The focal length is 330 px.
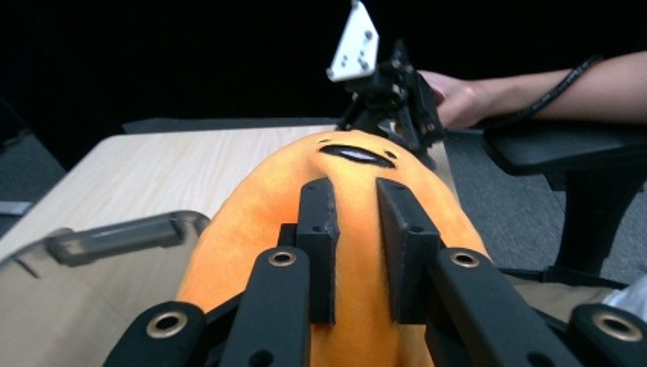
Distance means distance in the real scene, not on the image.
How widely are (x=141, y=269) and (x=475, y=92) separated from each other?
35.3 centimetres

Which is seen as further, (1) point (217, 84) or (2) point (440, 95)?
(1) point (217, 84)

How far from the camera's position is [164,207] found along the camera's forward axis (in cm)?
45.0

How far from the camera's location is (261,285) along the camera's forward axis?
2.46 inches

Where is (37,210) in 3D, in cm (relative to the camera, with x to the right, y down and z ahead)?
(-41.5, 4.0, 47.8)

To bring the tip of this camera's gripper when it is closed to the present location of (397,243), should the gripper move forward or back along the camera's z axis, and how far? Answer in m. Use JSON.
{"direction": "back", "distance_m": 0.032}

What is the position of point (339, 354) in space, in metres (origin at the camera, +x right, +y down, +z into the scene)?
(0.004, 0.043, 0.083)

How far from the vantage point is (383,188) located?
96 mm

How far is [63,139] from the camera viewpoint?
1.37 m

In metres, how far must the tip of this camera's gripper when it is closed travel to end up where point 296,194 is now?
0.02

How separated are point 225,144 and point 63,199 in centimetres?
24.9

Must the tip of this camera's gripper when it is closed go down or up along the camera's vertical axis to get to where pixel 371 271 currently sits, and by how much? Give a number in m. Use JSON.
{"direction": "down", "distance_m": 0.017}

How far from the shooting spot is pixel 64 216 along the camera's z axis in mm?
460

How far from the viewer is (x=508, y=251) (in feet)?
3.49

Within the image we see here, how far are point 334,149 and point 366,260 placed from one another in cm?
4.8

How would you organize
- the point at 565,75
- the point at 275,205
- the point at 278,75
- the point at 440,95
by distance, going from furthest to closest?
the point at 278,75
the point at 565,75
the point at 440,95
the point at 275,205

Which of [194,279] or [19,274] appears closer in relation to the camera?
[194,279]

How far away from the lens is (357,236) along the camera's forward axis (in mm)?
92

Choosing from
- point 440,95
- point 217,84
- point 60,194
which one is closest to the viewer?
point 440,95

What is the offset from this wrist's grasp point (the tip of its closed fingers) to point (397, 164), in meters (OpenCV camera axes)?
(0.016, -0.013, 0.006)

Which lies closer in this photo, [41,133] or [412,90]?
[412,90]

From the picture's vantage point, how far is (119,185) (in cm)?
49.7

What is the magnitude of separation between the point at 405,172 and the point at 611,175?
44.5 centimetres

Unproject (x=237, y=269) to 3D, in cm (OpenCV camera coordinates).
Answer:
(-2.5, 2.6, 9.8)

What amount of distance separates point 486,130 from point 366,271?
384 millimetres

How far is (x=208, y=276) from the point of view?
0.10 m

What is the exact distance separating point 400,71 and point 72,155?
1593mm
